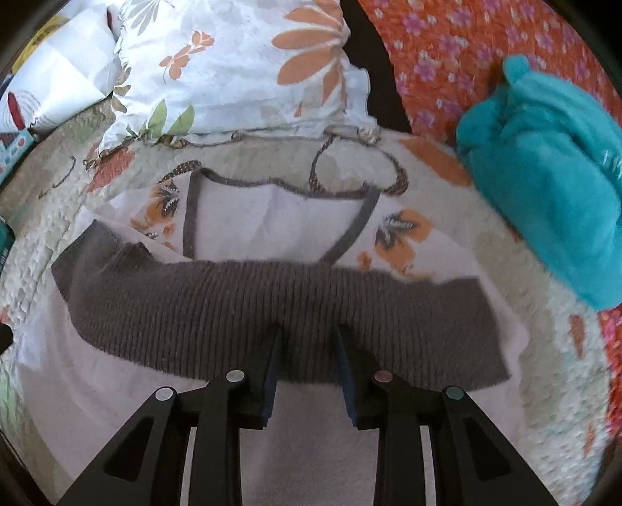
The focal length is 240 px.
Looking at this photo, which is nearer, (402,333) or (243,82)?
(402,333)

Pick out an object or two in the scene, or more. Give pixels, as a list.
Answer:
- orange-red flowered cushion (459, 51)
- crumpled teal cloth (544, 187)

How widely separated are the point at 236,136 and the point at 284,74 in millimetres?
94

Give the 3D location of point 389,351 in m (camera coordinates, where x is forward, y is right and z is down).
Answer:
(0.114, 0.043, 0.044)

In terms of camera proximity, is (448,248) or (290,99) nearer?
(448,248)

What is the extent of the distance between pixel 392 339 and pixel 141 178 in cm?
30.7

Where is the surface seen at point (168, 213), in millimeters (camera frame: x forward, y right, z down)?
(191, -129, -50)

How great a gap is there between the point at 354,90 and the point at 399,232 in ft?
0.696

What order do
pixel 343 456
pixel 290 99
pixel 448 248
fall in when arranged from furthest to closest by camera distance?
pixel 290 99, pixel 448 248, pixel 343 456

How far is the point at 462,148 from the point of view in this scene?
235 millimetres

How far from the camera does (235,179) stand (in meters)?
0.213

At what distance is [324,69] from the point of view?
0.196 meters

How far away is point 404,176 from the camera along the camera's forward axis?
0.712 feet

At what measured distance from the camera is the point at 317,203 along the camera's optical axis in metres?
0.189

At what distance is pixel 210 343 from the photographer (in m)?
0.114

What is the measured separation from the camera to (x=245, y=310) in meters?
0.122

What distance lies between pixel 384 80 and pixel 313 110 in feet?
0.412

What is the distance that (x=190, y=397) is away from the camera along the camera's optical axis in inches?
2.65
